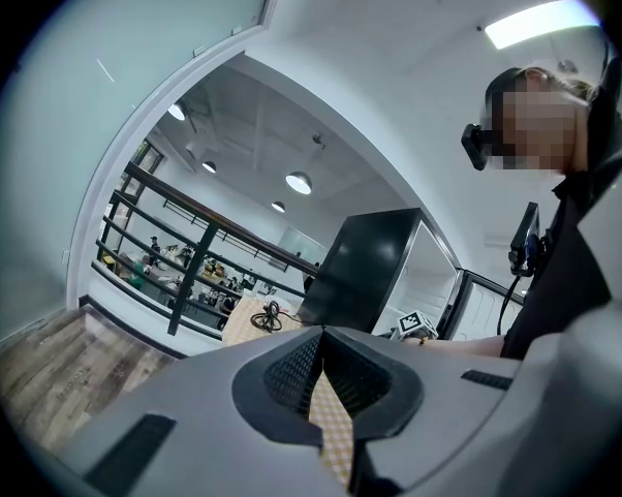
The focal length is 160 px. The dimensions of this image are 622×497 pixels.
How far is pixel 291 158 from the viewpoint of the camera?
11.313 feet

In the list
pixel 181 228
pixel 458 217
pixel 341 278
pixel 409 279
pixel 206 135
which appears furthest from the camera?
pixel 181 228

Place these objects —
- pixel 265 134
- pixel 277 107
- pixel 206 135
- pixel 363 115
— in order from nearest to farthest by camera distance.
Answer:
pixel 363 115, pixel 277 107, pixel 265 134, pixel 206 135

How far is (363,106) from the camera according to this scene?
111.3 cm

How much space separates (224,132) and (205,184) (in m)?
2.133

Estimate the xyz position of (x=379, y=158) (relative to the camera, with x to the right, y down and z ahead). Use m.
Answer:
(0.645, -0.859, 1.278)

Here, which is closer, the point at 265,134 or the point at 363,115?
the point at 363,115

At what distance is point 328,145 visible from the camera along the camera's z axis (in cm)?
266.5

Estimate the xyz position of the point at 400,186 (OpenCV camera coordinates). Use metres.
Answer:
(0.956, -0.672, 1.460)

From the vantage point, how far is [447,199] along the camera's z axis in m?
1.762

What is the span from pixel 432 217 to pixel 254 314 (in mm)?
2096

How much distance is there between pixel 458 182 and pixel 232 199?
20.190 ft

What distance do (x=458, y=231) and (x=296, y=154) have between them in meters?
3.606

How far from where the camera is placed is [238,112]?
8.515 feet

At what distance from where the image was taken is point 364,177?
301.7cm

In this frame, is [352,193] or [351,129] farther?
[352,193]

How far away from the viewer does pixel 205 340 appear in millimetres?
940

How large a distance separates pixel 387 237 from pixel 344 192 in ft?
12.227

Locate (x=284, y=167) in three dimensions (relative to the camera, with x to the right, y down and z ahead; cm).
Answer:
(-72.1, -216.0, 388.4)

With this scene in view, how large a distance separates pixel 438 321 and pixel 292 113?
3.378 metres

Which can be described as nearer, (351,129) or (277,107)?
(351,129)

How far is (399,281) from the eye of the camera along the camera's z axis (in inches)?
25.33

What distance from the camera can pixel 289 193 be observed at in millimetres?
4865
